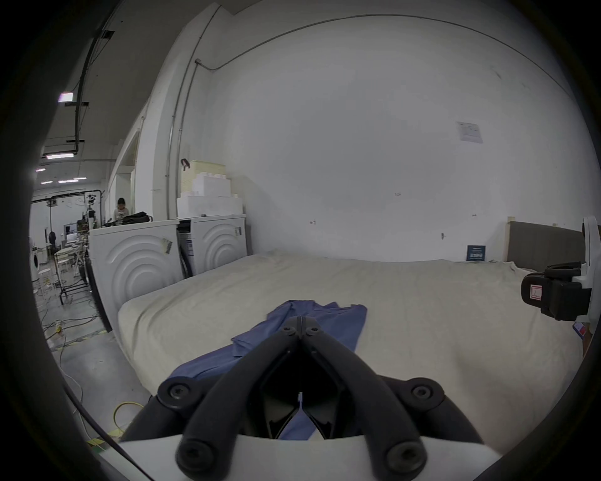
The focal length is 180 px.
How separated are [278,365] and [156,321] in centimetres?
64.5

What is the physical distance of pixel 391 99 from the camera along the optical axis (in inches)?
37.27

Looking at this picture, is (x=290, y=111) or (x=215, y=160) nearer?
(x=290, y=111)

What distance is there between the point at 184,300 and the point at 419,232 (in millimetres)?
1407

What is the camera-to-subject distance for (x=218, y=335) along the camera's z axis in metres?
0.417

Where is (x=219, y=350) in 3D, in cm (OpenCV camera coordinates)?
(-20.1, 26.9, 35.4)

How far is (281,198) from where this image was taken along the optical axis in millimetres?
1458

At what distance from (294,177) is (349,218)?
1.820 feet

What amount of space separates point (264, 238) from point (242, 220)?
257mm

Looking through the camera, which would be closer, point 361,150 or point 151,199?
point 361,150

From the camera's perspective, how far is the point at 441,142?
34.05 inches

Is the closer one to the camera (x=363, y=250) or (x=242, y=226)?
(x=363, y=250)

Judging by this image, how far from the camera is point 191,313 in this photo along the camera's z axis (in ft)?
1.693

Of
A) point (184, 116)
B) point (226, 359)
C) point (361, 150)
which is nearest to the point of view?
point (226, 359)

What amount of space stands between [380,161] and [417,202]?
1.264 ft

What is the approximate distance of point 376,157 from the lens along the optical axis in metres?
1.100

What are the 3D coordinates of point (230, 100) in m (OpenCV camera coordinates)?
(-0.829, -1.660, 1.562)

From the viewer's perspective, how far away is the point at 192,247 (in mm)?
1008

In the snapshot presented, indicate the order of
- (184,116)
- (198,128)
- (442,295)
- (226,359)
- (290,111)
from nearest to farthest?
(226,359) < (442,295) < (290,111) < (184,116) < (198,128)

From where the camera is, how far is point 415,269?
861 mm

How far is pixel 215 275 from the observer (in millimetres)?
907

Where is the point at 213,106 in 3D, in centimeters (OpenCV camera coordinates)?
(-115.6, -177.9, 169.9)

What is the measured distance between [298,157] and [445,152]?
114.2 cm
